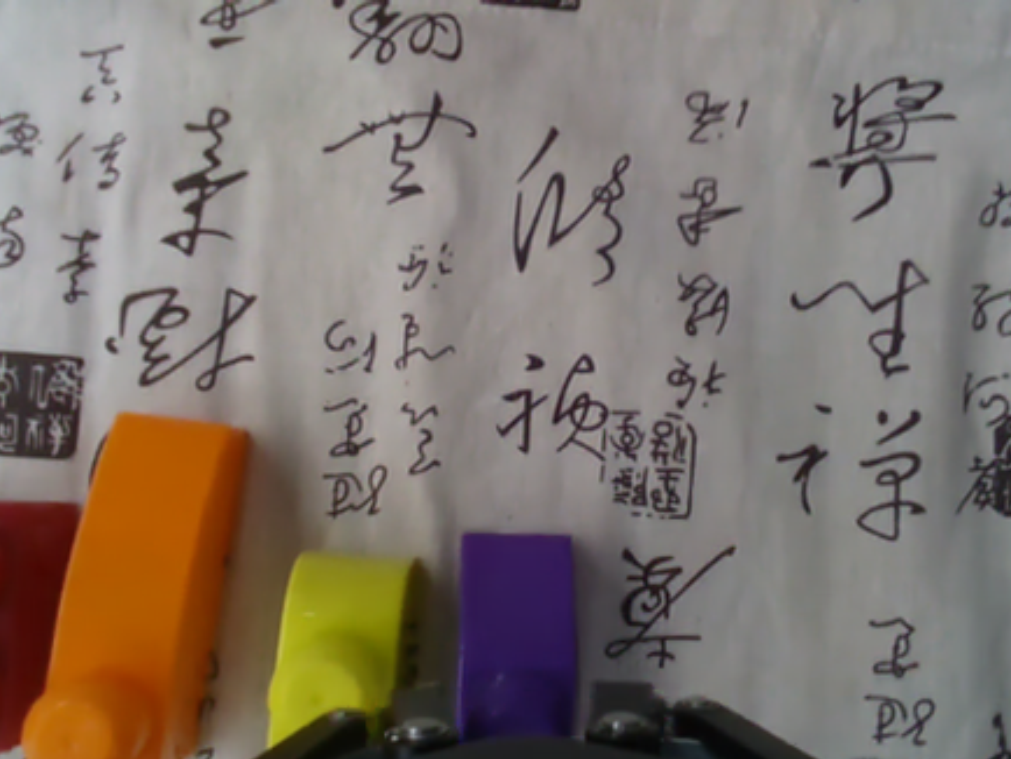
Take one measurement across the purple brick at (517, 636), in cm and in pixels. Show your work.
Actual size: about 2.9 cm
Edge pixels: (462, 636), (574, 636)
Size in pixels = 574 - 462 = 112 px
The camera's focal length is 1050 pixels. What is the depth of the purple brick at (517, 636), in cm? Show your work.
Distance = focal length * actual size / size in pixels = 1050 * 2.9 / 112 = 27.2 cm
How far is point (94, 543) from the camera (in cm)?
27.3
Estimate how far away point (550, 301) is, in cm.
31.7
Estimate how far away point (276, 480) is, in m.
0.310
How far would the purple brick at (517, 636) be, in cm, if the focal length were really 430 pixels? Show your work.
Distance = focal length * actual size / size in pixels = 430 * 2.9 / 112 = 11.1 cm
